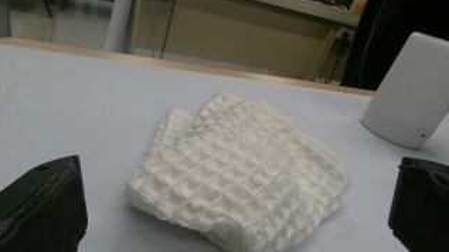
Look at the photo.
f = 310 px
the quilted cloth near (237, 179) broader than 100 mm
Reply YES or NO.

YES

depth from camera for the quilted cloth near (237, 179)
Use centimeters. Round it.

17

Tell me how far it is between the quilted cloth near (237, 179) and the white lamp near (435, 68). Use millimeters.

310

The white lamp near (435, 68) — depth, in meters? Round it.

0.33

